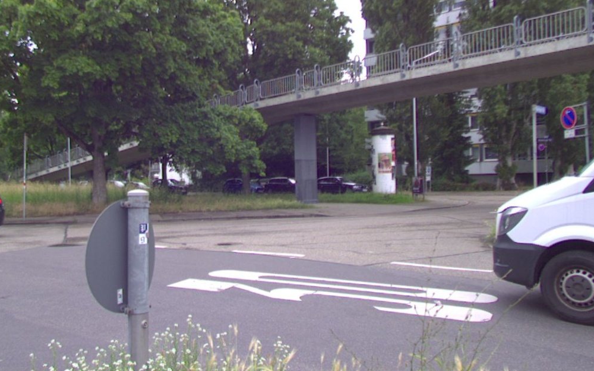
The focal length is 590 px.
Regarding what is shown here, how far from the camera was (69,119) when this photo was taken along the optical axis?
2222 centimetres

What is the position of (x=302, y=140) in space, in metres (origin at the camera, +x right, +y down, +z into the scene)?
(0.20, -2.17, 29.96)

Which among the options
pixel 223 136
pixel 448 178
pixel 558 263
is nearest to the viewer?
pixel 558 263

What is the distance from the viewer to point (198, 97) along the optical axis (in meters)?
25.5

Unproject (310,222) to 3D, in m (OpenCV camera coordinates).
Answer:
(0.39, 1.18, 19.98)

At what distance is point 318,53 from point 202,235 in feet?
72.0

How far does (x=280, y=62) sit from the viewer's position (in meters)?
41.0

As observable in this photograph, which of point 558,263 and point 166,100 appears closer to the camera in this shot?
point 558,263

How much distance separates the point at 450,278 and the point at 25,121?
21341 millimetres

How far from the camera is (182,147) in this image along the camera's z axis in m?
23.4

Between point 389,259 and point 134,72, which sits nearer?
point 389,259

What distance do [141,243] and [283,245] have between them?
3.15 meters

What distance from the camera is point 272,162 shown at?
5799 centimetres

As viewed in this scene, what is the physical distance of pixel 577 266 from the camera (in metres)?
6.26

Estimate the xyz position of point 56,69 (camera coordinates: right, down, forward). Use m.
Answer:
(-7.80, -3.66, 18.23)

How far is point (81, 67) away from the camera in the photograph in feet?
59.1

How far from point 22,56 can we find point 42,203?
29.3ft

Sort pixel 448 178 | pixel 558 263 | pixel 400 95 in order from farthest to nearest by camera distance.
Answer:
pixel 448 178
pixel 400 95
pixel 558 263

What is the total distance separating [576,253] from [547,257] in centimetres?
25

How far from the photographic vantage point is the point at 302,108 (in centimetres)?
2939

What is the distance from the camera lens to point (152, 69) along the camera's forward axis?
20564 millimetres

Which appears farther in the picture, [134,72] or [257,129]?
[257,129]

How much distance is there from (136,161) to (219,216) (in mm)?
20102
